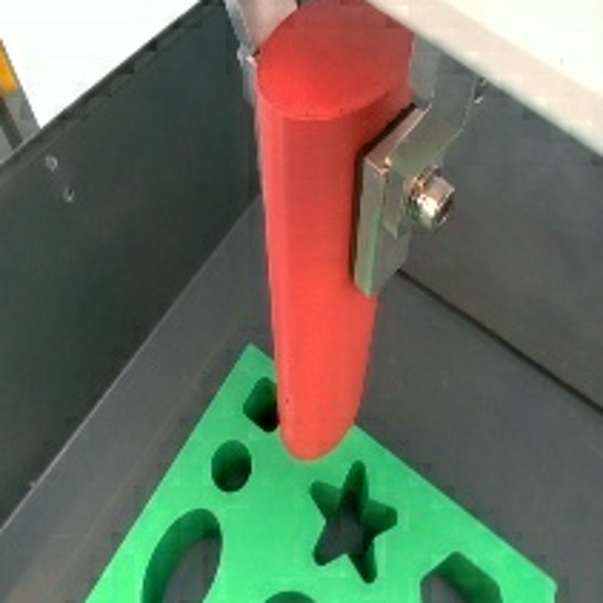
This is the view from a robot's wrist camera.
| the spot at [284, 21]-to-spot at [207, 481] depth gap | 159 millimeters |
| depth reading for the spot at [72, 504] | 325 millimeters |
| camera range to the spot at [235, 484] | 323 millimeters |
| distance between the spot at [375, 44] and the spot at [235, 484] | 263 millimeters |
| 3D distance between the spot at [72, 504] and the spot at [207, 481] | 116 millimeters |
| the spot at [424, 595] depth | 300 millimeters |
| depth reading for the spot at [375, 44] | 118 millimeters |
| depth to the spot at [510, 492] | 337 millimeters |
